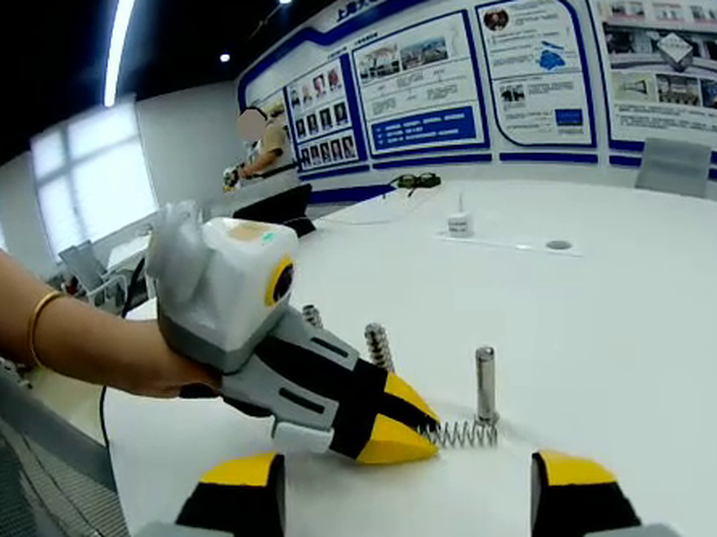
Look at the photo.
In the real scene, the point at (261, 396) and the point at (447, 418) are separated by 12.7 centimeters, point to point.
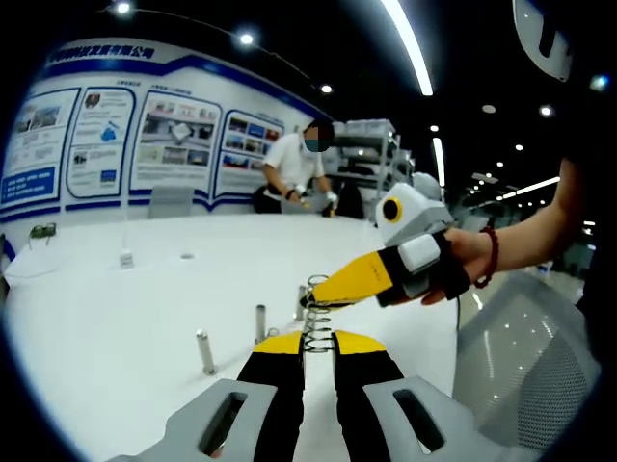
In the real scene, the point at (437, 386) and the point at (278, 173) are separated by 162.1 centimeters, point to point.
